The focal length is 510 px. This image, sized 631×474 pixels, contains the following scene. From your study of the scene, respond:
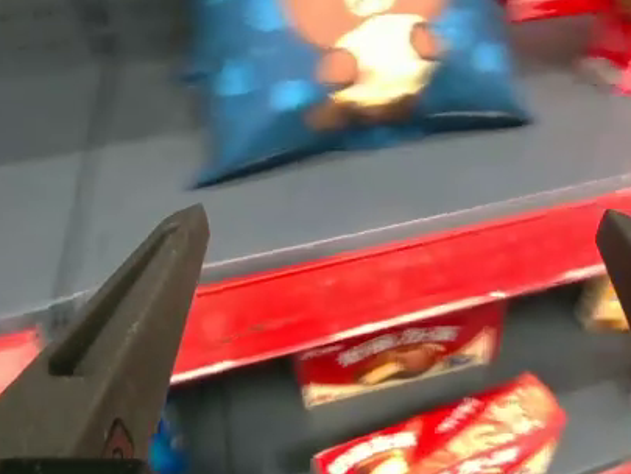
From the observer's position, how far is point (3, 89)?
0.419 meters

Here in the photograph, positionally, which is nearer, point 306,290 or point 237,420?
point 306,290

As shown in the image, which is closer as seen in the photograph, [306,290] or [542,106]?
[306,290]

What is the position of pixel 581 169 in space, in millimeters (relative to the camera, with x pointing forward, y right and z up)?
(266, 148, 38)

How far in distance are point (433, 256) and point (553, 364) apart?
507 millimetres

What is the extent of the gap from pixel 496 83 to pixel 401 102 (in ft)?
0.187

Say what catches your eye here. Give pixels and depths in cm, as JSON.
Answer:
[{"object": "blue bag", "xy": [341, 53], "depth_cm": 26.5}]

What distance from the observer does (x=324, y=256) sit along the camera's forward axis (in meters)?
0.244

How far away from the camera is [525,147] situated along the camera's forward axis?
29.0cm

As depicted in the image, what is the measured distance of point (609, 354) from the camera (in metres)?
0.649

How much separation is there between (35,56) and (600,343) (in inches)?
28.63

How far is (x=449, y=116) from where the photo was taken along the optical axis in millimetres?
293

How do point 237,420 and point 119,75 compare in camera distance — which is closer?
point 119,75

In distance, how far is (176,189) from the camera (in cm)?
29.2

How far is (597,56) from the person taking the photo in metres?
0.344

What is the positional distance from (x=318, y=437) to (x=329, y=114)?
457 mm

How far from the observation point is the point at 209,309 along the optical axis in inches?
9.38

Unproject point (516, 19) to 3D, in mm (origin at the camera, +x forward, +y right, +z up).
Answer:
(454, 188, 204)
